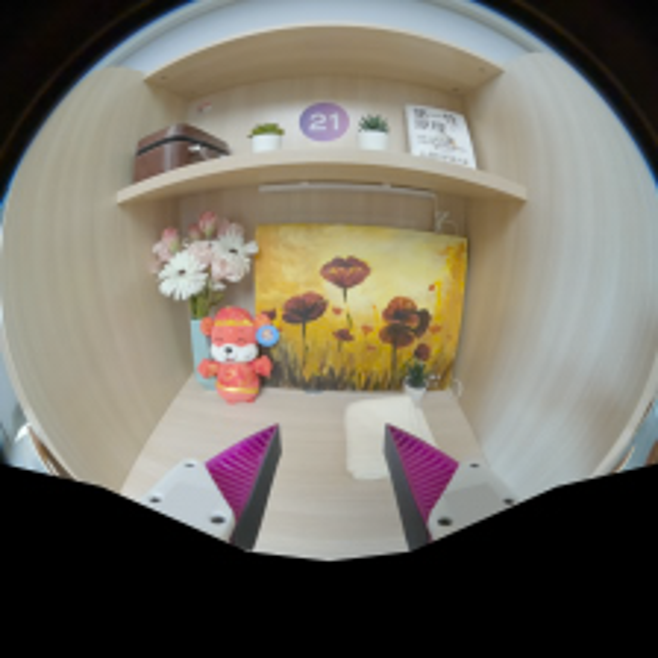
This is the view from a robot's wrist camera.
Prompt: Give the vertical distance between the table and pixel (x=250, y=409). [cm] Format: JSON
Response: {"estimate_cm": 0.0}

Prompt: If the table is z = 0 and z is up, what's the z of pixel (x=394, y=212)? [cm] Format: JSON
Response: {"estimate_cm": 42.5}

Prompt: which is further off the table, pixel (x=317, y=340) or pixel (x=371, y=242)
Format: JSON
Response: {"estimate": "pixel (x=371, y=242)"}

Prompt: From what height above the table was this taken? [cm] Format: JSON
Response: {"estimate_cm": 42.2}

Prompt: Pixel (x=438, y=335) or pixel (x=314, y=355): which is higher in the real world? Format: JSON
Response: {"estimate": "pixel (x=438, y=335)"}

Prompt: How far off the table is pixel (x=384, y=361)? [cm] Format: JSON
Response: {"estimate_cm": 8.8}

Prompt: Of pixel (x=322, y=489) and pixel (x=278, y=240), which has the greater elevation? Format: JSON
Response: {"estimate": "pixel (x=278, y=240)"}

